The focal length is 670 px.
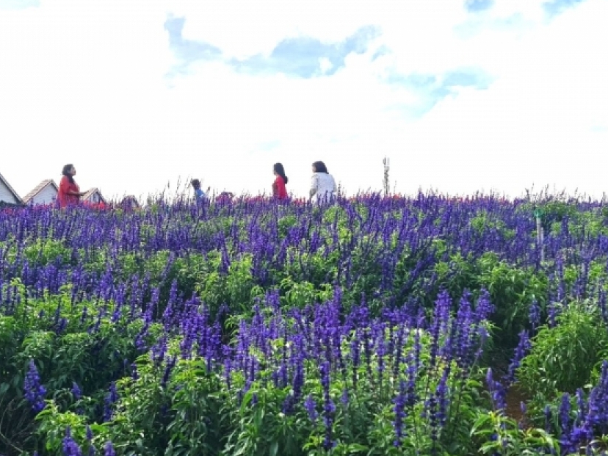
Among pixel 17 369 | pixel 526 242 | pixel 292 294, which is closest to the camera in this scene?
pixel 17 369

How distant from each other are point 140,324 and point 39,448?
4.04ft

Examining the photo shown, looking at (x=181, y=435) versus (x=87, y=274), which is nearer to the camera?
(x=181, y=435)

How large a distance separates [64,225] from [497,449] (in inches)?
275

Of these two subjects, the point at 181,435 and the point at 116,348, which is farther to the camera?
the point at 116,348

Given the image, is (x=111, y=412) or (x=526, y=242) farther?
(x=526, y=242)

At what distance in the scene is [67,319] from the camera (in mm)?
5168

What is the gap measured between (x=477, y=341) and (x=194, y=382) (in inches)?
87.3

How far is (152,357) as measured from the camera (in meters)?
4.29

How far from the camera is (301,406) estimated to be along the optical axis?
3.77 m

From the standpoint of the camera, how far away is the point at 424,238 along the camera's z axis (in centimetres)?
754

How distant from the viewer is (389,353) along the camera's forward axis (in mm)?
4101

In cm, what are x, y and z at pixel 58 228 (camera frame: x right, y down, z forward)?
(-334, 0, 890)

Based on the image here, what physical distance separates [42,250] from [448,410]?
18.4 ft

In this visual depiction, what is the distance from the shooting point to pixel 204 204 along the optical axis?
35.3 ft

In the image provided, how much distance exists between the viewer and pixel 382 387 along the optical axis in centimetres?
395

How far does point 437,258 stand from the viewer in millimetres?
7199

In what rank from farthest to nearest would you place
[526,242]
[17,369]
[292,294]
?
[526,242] > [292,294] > [17,369]

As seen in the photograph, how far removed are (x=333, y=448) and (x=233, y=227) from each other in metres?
5.69

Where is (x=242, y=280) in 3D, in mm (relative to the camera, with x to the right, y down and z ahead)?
(-598, 515, 6493)

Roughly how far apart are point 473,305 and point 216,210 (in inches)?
219

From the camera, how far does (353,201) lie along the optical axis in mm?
11068

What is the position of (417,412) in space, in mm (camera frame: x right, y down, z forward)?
(600, 981, 3619)
